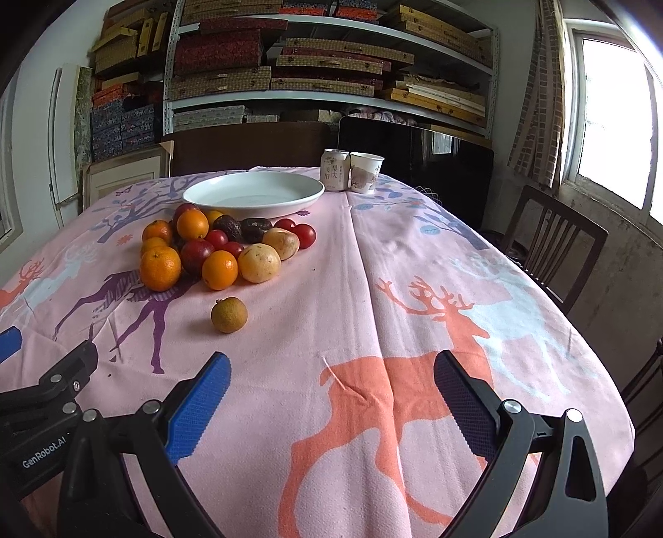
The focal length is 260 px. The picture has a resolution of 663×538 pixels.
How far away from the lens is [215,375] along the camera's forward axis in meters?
0.093

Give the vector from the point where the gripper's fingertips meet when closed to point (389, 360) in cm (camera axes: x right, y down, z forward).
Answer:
(4.0, 2.1, 4.8)

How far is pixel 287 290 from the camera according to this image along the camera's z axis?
240 mm

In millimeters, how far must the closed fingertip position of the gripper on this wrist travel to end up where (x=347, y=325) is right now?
76

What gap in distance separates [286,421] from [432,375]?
106 mm

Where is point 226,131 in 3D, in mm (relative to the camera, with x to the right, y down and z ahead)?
(-534, -761, 1041)

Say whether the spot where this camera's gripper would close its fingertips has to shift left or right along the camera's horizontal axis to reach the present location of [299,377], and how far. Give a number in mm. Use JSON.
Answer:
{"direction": "left", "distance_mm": 23}

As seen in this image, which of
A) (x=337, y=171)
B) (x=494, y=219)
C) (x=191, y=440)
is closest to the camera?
(x=191, y=440)

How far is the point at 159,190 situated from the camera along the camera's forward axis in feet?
1.635

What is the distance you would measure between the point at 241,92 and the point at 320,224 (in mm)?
1119

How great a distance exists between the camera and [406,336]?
0.200m

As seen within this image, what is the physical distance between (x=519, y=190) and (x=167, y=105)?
6.600ft

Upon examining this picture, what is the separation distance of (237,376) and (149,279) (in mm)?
142

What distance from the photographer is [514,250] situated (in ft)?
3.732

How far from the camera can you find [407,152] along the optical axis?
1161 millimetres

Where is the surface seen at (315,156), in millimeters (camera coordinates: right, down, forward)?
(-91, -640, 1185)

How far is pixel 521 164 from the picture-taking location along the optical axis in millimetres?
1041

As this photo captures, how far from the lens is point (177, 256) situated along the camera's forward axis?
0.223 meters

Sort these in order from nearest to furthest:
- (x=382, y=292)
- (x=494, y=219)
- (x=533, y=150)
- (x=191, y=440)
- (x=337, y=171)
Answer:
(x=191, y=440) → (x=382, y=292) → (x=337, y=171) → (x=533, y=150) → (x=494, y=219)

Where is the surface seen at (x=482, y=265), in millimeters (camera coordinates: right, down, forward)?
(205, -23, 307)

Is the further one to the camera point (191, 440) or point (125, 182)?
point (125, 182)

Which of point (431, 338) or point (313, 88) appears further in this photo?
point (313, 88)

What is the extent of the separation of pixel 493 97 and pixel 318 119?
121.2 cm

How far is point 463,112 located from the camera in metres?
1.112

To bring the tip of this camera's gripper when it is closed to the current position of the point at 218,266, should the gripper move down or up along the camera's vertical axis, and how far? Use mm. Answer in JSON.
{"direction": "up", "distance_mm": 51}

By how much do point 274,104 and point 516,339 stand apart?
1.487 m

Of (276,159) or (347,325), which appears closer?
(347,325)
